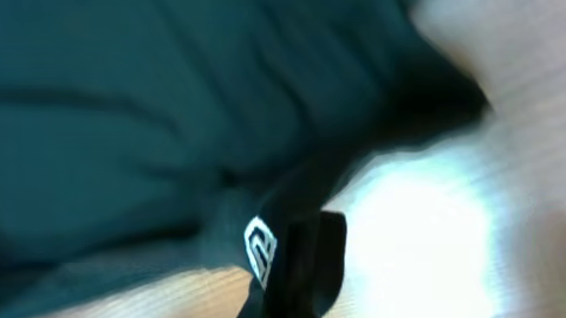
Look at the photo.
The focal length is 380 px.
Of the pair the point at column 246, row 309 and the point at column 171, row 272, the one farther out is the point at column 171, row 272.
The depth of the point at column 457, row 7 is 20.2 centimetres.
The camera is separated from the point at column 28, row 80 by 29.8 centimetres.
The distance from the camera to the point at column 148, row 175 comes out to 30.2 centimetres.
A straight line from the point at column 28, row 80 to the point at column 148, row 175 would be 11.9 centimetres long.
distance from the point at column 246, row 309 to the point at column 171, row 272 is roughly 28.1 centimetres
Measured from the camera, the point at column 428, row 272 is 26.8 centimetres away.
